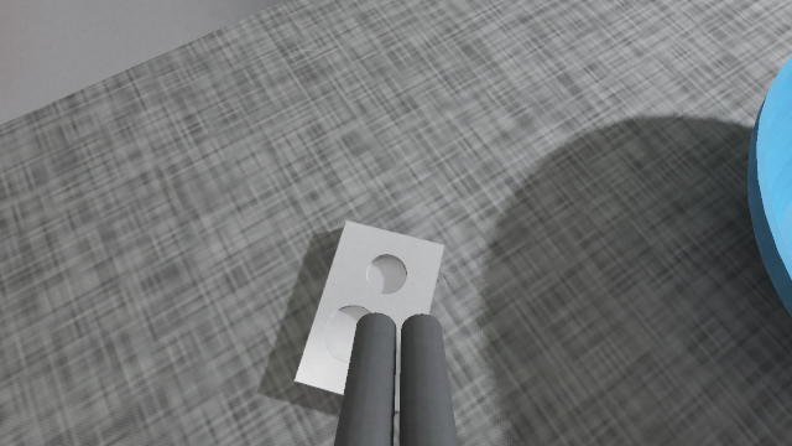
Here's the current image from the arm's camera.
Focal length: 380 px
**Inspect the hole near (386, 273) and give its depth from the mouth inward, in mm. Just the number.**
6

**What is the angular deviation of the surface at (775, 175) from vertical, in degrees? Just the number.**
51

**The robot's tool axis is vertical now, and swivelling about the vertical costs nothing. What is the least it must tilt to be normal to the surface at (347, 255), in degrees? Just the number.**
0

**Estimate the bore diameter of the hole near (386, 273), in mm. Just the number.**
19

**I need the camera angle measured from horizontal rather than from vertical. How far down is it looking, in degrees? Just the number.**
71

